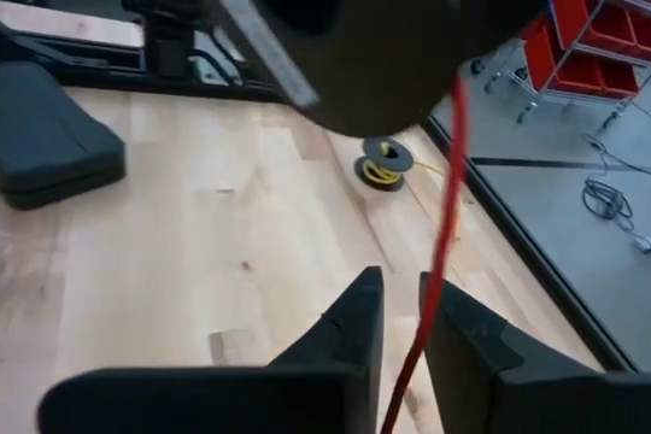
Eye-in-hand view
The separation between the fingertips and the small black spool measures 37.9cm.
